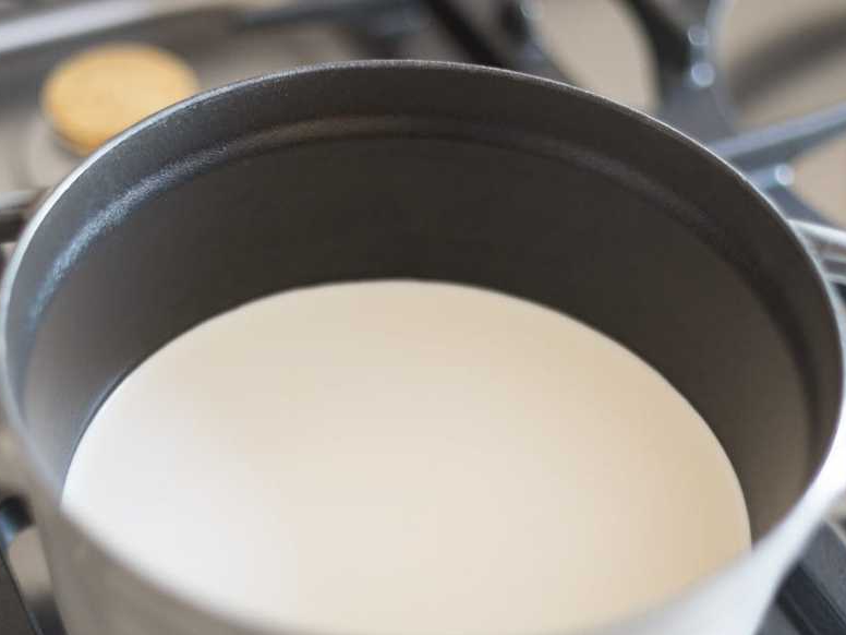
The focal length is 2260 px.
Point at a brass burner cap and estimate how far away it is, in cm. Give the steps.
Position in the image: (111, 91)
Edges: (44, 114), (188, 64)
Span in pixels = √((188 − 44)² + (114 − 64)²) = 152 px
True span ≈ 5.8 cm
Distance from the camera = focal length × true span / span in pixels = 2260 × 5.8 / 152 = 86.2 cm
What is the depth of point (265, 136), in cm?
70.7
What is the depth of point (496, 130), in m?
0.71
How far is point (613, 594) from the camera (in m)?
0.69
